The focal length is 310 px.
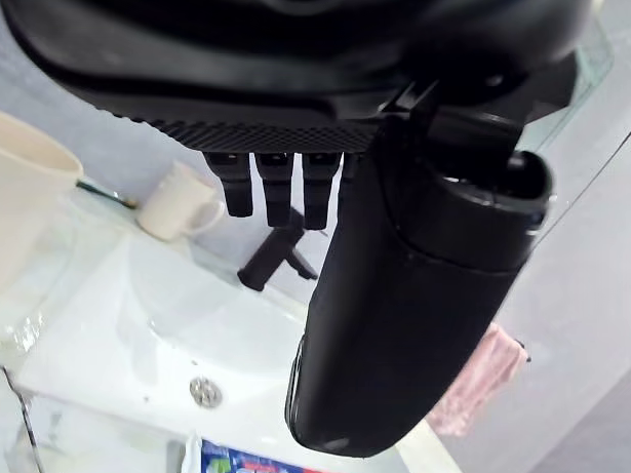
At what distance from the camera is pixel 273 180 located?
0.526ft

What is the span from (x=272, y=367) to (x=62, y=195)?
1.527 ft

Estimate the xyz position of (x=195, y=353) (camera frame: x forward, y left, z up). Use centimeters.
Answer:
(52.3, 19.8, -19.4)

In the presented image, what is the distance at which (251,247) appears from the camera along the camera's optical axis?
2.085 feet

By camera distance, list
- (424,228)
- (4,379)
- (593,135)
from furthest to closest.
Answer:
(593,135), (4,379), (424,228)

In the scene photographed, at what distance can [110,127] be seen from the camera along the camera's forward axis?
0.517 meters

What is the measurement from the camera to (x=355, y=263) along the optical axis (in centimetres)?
5.3

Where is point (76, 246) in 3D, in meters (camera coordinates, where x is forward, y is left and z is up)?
(0.359, 0.264, -0.012)

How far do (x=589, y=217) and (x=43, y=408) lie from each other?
1106 millimetres

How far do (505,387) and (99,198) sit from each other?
46.94 inches

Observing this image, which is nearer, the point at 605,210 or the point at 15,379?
the point at 15,379

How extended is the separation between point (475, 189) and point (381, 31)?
0.082 ft

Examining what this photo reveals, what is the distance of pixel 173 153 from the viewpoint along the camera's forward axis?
1.804ft

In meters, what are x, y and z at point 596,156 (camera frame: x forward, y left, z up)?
(0.776, -0.701, 0.199)

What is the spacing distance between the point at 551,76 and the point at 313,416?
2.96 inches

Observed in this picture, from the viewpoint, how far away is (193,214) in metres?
0.516

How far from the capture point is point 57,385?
0.699 feet

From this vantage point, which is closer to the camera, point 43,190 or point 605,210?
point 43,190

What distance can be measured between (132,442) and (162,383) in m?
0.250

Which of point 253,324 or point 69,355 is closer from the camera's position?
point 69,355

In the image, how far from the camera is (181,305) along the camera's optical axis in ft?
1.680

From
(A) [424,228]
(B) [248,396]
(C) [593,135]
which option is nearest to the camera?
(A) [424,228]

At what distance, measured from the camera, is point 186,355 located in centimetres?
51.0
